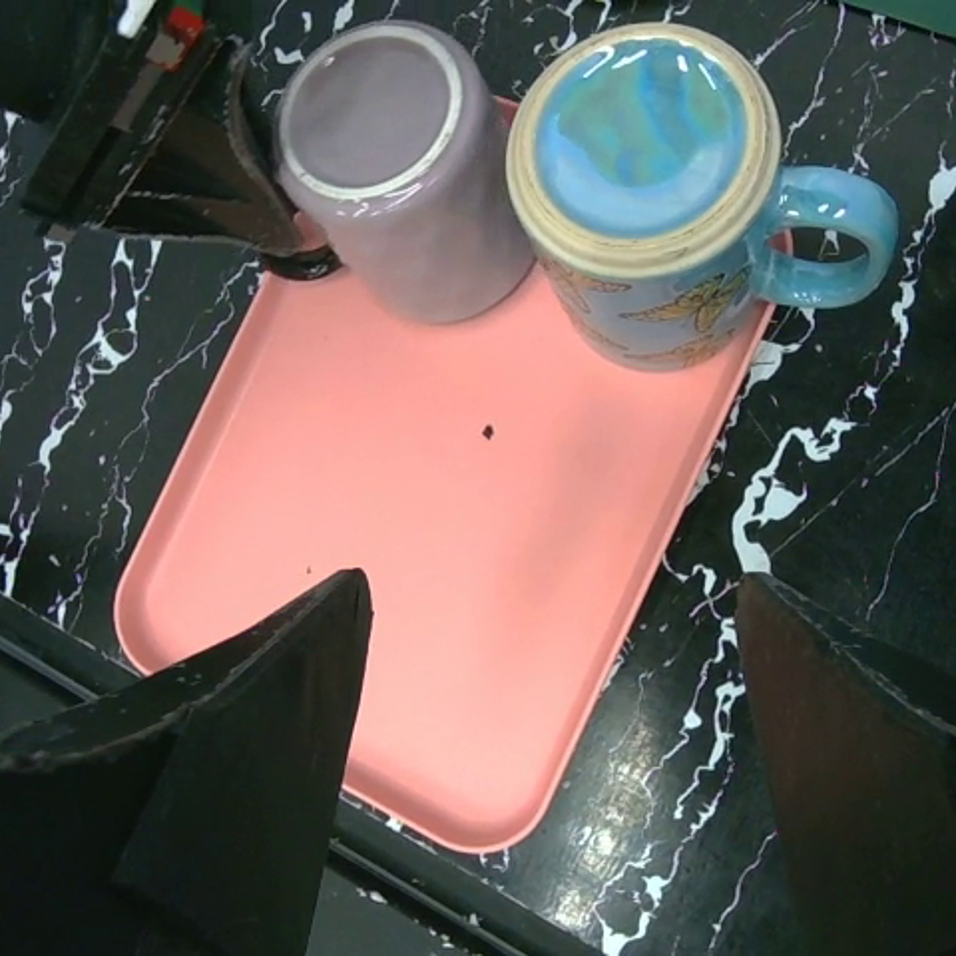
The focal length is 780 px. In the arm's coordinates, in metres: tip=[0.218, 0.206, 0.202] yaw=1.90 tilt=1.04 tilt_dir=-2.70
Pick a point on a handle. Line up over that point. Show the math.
Handle: pixel (815, 198)
Where the gripper would land: (635, 599)
Offset right in the picture ≈ 0.066 m
Offset up in the picture ≈ 0.119 m
Picture right, in the arm's axes = (cos(yaw), sin(yaw)) = (cos(1.90), sin(1.90)) = (-0.323, 0.946)
Picture up, in the arm's axes = (-sin(yaw), cos(yaw)) = (-0.946, -0.323)
Move = offset right × picture right + offset up × picture up = 0.066 × (-0.323, 0.946) + 0.119 × (-0.946, -0.323) = (-0.134, 0.024) m
Target = tip + move = (0.218, 0.206) + (-0.134, 0.024) = (0.084, 0.230) m
Length of the move = √((-0.134)² + 0.024²) = 0.136 m
Already lined up (within 0.02 m)? 0.136 ≥ 0.02, so no
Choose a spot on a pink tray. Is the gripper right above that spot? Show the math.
Pink tray: pixel (337, 453)
Where the gripper would land: (635, 599)
Offset right in the picture ≈ -0.135 m
Offset up in the picture ≈ 0.067 m
Picture right, in the arm's axes = (cos(yaw), sin(yaw)) = (cos(1.90), sin(1.90)) = (-0.323, 0.946)
Picture up, in the arm's axes = (-sin(yaw), cos(yaw)) = (-0.946, -0.323)
Move = offset right × picture right + offset up × picture up = -0.135 × (-0.323, 0.946) + 0.067 × (-0.946, -0.323) = (-0.020, -0.149) m
Target = tip + move = (0.218, 0.206) + (-0.020, -0.149) = (0.198, 0.057) m
Length of the move = √((-0.020)² + (-0.149)²) = 0.150 m
Lined up (within 0.02 m)? 0.150 ≥ 0.02, so no
